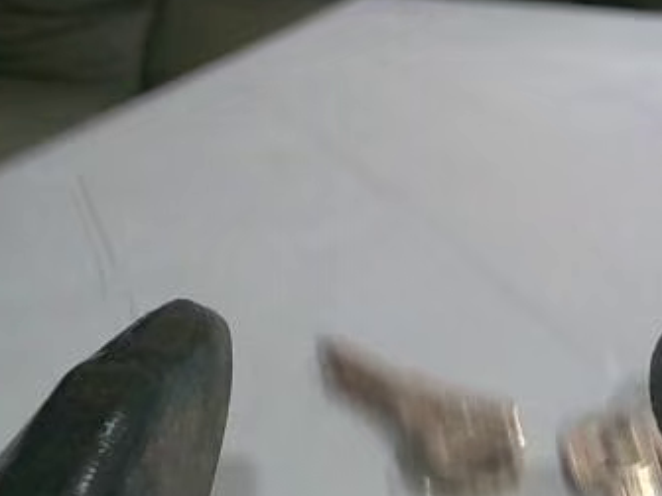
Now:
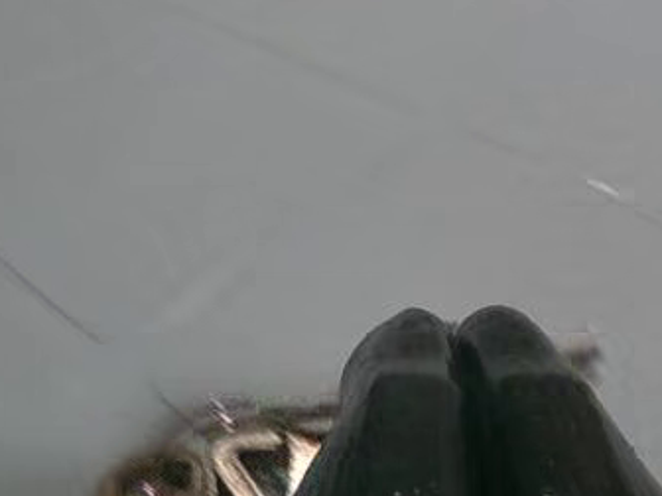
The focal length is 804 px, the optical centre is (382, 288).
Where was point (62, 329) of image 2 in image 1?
[593, 364]
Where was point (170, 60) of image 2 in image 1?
[625, 215]
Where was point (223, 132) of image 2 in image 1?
out of view
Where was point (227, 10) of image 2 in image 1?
out of view
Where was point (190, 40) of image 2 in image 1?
[637, 205]
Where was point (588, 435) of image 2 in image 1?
on the gripper
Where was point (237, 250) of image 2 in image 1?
out of view
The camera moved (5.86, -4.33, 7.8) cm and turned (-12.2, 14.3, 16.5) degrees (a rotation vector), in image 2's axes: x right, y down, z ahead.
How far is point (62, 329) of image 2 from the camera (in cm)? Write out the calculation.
Match in image 1: (593, 364)
Lens distortion: small
Corrected for the turn = (593, 364) rotated by (12.2, -14.3, -16.5) degrees = (379, 161)
Shift in x = 379 - 62 = 317 px
Pixels from centre = 379 - 382 = -3 px
Depth = (focal length × move right - pixels from centre × move ahead) / shift = (804 × 5.86 - (-3) × 7.8) / 317 = (4711.44 - (-23.4)) / 317 = 4734.84 / 317 = 14.9 cm
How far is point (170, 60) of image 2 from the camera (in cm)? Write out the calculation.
Match in image 1: (625, 215)
Lens distortion: small
Corrected for the turn = (625, 215) rotated by (12.2, -14.3, -16.5) degrees = (370, 5)
Shift in x = 370 - 170 = 200 px
Pixels from centre = 370 - 382 = -12 px
Depth = (focal length × move right - pixels from centre × move ahead) / shift = (804 × 5.86 - (-12) × 7.8) / 200 = (4711.44 - (-93.6)) / 200 = 4805.04 / 200 = 24.0 cm
